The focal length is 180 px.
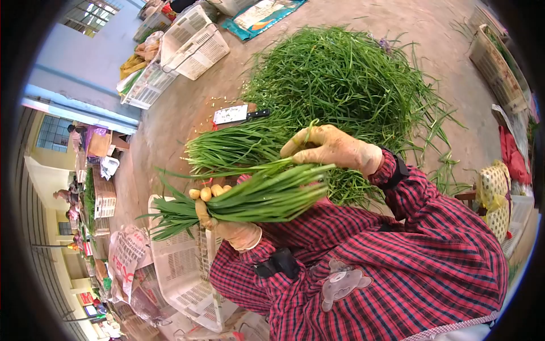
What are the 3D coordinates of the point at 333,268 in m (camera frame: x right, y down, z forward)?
(0.099, 0.180, 0.269)

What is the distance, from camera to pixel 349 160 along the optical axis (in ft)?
0.898

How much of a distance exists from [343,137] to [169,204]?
1.214 feet

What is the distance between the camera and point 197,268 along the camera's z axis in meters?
1.016

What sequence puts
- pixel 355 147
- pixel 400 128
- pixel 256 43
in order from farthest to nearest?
1. pixel 256 43
2. pixel 400 128
3. pixel 355 147

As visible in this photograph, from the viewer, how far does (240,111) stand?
688 mm

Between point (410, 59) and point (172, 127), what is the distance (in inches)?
74.23

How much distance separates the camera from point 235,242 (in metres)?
0.331

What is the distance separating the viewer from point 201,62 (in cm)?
107.4

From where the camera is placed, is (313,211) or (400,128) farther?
(400,128)

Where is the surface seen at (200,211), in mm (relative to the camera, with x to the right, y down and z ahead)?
(-148, 80, 297)

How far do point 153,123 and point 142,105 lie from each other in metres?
0.302

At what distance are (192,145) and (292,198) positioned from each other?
22.24 inches

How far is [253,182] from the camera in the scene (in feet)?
0.957

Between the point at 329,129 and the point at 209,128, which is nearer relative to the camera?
the point at 329,129

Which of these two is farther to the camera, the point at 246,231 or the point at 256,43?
the point at 256,43

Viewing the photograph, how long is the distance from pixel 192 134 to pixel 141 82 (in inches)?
44.31

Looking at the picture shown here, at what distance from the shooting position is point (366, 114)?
2.199 feet

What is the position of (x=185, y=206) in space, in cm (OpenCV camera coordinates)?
(-19.0, 7.7, 31.3)

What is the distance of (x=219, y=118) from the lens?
0.724 m

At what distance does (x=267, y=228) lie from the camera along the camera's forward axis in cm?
40.5

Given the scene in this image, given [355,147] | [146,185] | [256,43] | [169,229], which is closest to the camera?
[355,147]

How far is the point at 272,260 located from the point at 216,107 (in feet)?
2.275
